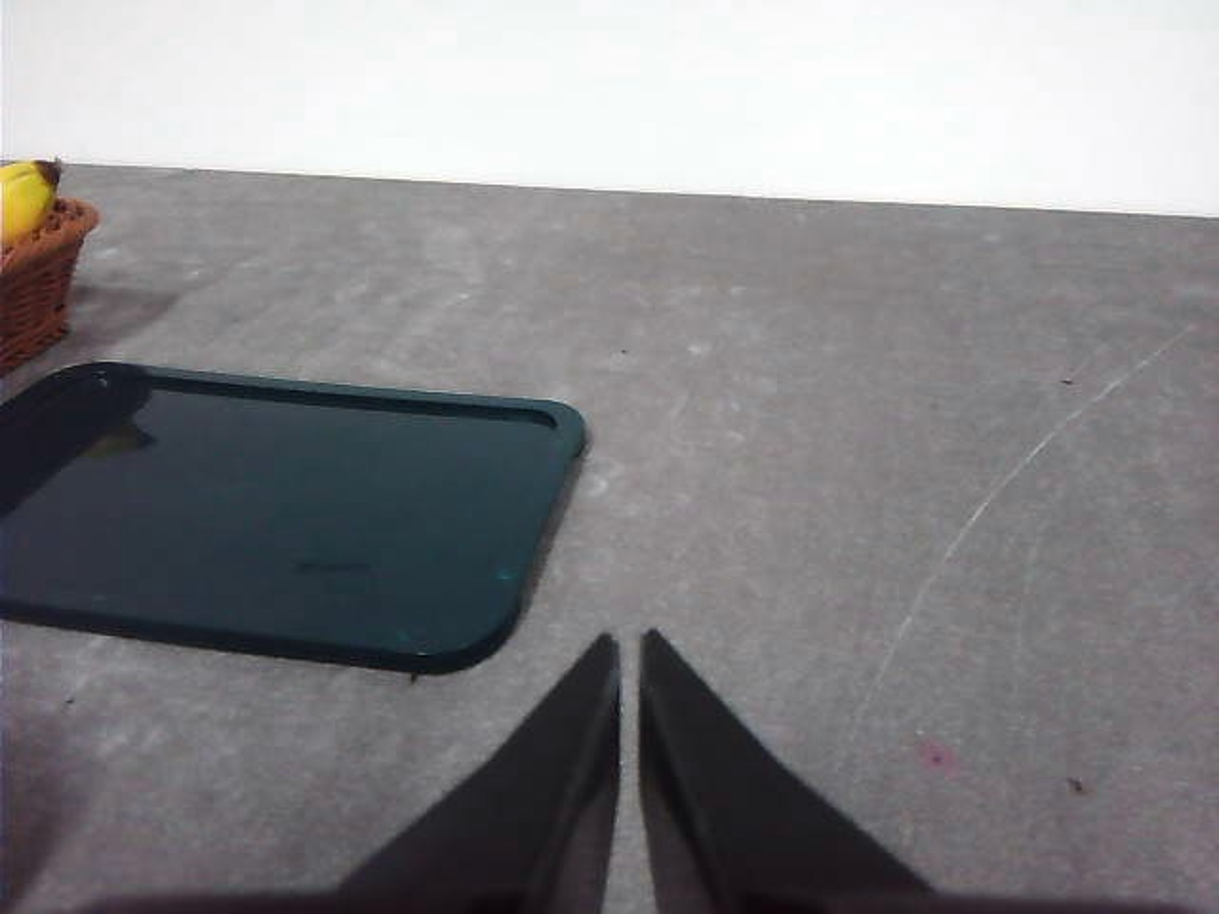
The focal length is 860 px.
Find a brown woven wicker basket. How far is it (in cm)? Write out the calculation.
Position in the image: (35, 267)
Opposite edges: (13, 367), (61, 199)
Size in the image = sqrt((61 - 13)^2 + (367 - 199)^2) = 175 px
True size: about 9.3 cm
Depth = focal length * true size / size in the image = 860 * 9.3 / 175 = 45.7 cm
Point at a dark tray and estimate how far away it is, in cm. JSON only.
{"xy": [290, 518], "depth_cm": 33.6}
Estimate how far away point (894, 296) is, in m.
0.532
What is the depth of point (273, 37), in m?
0.688
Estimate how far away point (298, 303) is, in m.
0.517
